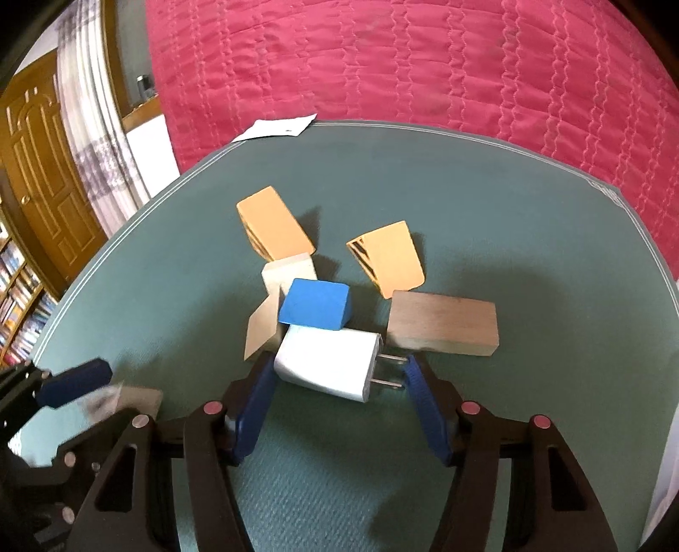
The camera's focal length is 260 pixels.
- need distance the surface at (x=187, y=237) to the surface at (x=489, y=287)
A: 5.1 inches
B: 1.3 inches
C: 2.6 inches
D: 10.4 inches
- D: 10.4 inches
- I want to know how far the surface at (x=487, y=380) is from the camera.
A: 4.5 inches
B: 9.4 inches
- A: 4.5 inches
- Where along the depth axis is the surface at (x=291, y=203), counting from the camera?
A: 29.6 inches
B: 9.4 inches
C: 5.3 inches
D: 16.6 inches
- B: 9.4 inches
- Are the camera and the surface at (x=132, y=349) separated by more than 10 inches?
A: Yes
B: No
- B: No
